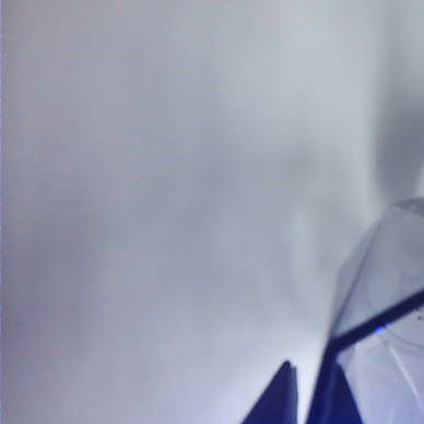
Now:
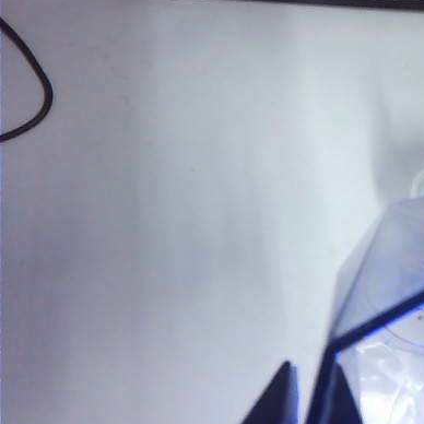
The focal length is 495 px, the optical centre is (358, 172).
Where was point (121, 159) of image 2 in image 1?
out of view
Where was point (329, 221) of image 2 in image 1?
[306, 228]
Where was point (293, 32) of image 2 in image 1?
out of view
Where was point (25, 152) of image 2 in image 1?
out of view
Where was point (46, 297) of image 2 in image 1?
out of view
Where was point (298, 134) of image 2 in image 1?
[269, 84]
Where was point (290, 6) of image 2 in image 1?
out of view
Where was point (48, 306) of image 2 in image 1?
out of view
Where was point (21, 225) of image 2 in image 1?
out of view
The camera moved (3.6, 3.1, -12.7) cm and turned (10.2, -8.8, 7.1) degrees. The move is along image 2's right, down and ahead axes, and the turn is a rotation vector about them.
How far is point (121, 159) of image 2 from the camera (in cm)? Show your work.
In image 1: out of view, so can't triangulate
Depth by eye: about 31.6 cm
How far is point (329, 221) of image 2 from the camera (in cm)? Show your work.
In image 1: (306, 228)
Lens distortion: small
Without the rotation = (306, 228) rotated by (-10.2, 8.8, -7.1) degrees = (395, 321)
Shift in y = 321 - 221 = 100 px
Pixels from centre = 321 - 172 = 149 px
Depth = (focal length * move down - pixels from centre * move ahead) / shift = (495 * 3.1 - 149 * (-12.7)) / 100 = (1534.5 - (-1892.3)) / 100 = 3426.8 / 100 = 34.3 cm
